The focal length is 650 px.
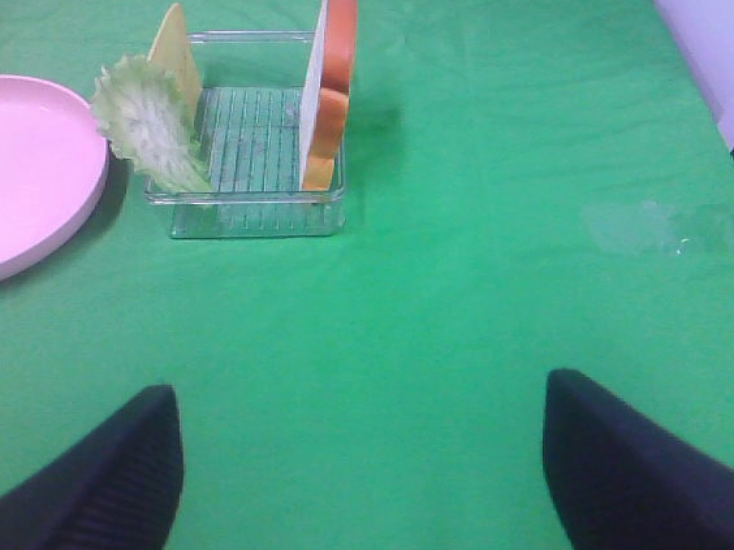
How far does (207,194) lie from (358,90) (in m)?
0.198

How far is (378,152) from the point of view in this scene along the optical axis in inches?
19.99

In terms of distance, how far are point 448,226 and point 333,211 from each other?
8.3 cm

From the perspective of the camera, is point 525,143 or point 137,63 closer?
point 137,63

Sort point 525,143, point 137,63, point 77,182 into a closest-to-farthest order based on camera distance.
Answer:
point 137,63
point 77,182
point 525,143

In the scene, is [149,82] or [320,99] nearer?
[320,99]

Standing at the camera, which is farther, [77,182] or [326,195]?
[77,182]

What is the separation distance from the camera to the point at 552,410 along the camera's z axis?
0.383 feet

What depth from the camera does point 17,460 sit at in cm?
35.1

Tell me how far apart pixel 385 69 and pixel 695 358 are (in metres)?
0.341

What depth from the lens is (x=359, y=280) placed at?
1.414 ft

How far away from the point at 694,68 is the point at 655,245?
251mm

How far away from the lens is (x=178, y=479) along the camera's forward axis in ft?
0.386

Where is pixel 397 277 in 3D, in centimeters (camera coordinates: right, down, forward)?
(2.0, 0.2, 43.4)

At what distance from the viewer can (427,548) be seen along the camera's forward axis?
332mm

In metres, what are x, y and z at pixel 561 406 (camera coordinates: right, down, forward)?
(0.033, 0.022, 0.112)

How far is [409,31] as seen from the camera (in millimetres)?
611

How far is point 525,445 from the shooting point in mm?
367

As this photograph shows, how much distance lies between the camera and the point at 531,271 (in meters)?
0.442

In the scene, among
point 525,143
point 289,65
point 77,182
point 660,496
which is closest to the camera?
point 660,496

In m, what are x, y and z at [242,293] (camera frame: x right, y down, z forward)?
(-0.081, 0.012, 0.422)

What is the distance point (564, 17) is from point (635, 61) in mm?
87

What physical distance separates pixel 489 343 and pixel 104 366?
0.232 metres
